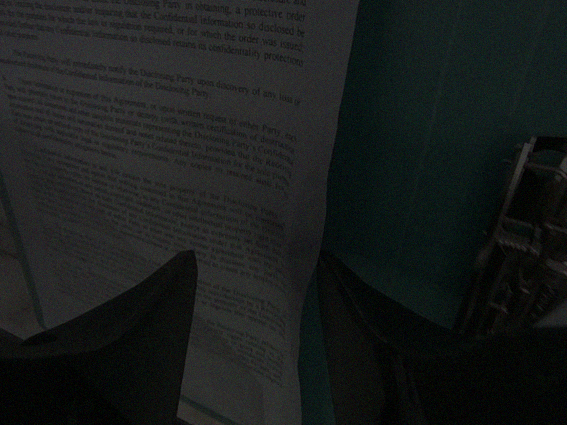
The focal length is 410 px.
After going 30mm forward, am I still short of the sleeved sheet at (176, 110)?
yep
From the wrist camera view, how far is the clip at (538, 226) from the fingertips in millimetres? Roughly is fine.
90
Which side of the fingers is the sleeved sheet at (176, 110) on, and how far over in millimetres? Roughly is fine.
left: 32
